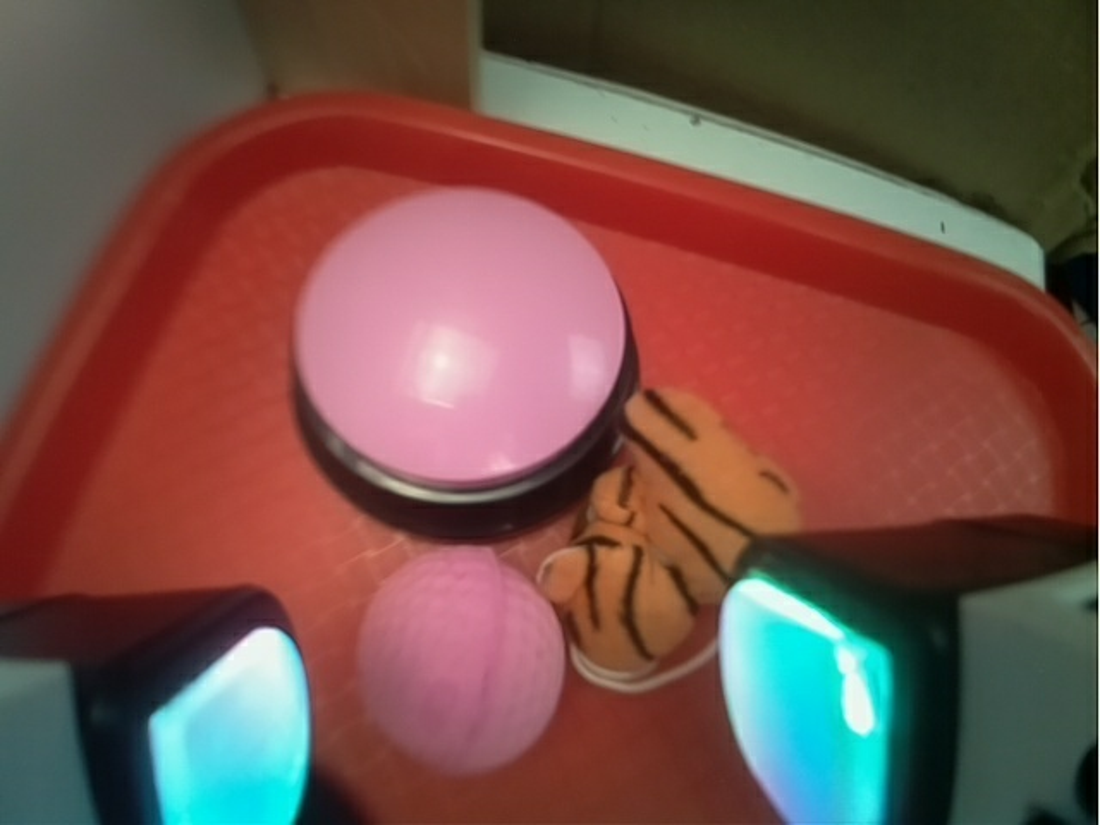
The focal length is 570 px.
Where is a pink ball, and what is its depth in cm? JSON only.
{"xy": [461, 657], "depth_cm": 9.9}
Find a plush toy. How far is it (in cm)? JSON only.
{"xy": [679, 518], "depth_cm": 10.8}
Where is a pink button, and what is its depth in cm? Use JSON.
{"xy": [459, 336], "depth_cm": 11.7}
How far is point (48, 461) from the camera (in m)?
0.14
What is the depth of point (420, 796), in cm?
12.4
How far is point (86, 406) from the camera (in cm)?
14.3
